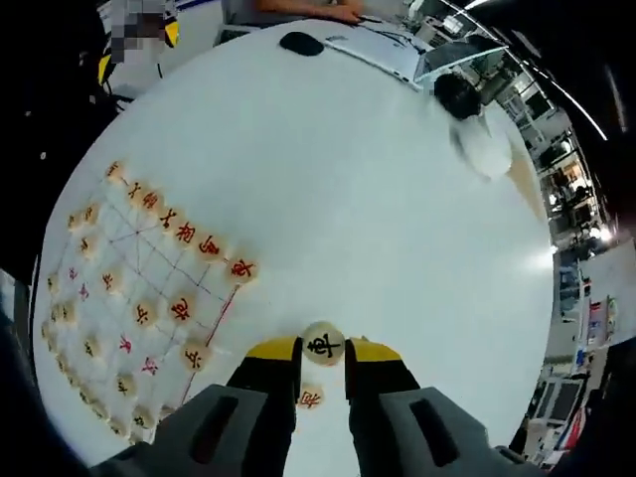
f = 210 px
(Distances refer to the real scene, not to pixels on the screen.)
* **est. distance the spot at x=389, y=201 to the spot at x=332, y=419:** 247 millimetres
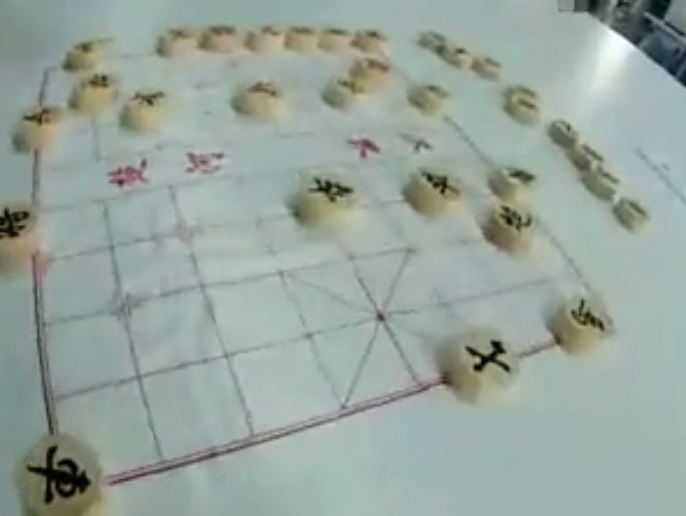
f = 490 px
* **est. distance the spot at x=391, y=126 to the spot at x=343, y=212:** 104 millimetres
